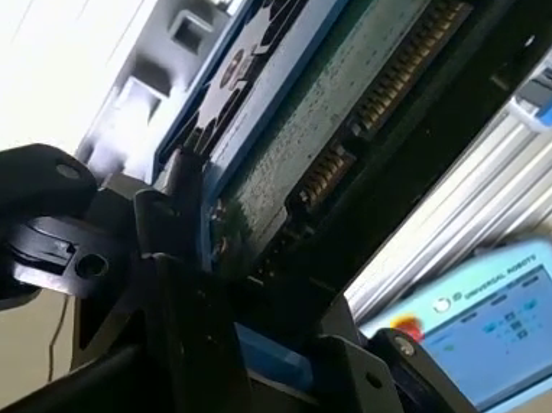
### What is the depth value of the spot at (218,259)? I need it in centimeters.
About 12.0cm.

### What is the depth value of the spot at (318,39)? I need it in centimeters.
About 12.3cm.

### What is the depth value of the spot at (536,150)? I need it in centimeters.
About 59.1cm.

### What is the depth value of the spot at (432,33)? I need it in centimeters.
About 10.0cm.

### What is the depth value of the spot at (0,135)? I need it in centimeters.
About 53.7cm.

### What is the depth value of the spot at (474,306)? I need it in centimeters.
About 64.3cm.

